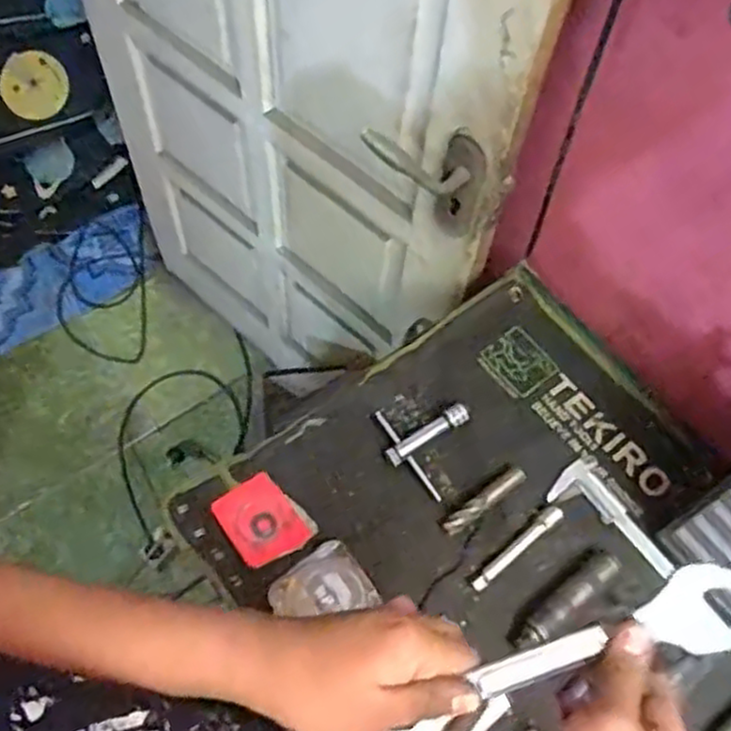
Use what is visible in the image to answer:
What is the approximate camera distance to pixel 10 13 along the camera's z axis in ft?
4.43

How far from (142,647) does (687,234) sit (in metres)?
0.61

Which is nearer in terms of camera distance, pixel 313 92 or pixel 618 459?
pixel 618 459

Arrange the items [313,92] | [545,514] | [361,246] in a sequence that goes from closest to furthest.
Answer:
[545,514]
[313,92]
[361,246]

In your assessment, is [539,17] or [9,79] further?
[9,79]

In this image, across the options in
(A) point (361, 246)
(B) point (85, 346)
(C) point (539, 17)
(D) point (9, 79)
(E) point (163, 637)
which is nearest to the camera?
(E) point (163, 637)

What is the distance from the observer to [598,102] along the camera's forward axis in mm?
704

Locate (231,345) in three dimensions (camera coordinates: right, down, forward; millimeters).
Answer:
(-298, -45, 1662)

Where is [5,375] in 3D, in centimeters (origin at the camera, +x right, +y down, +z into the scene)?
(-76.8, 2.1, 159.3)

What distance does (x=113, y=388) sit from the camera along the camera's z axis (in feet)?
5.30

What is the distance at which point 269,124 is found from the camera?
3.461 ft

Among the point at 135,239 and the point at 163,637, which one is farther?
the point at 135,239

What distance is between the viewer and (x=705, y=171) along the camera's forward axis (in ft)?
2.23

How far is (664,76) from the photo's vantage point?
65.0 cm

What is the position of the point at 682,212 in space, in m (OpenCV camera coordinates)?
(0.304, -0.147, 0.718)

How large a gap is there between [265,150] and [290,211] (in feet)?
0.38

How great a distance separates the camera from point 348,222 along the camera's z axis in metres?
1.15

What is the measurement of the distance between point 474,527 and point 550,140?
437 millimetres

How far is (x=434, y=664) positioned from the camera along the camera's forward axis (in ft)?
1.32

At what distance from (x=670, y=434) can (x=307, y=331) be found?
759 mm

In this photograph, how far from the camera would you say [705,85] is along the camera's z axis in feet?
2.08

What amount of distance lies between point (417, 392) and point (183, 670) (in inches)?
19.41

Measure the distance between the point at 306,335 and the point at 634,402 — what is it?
2.394 ft
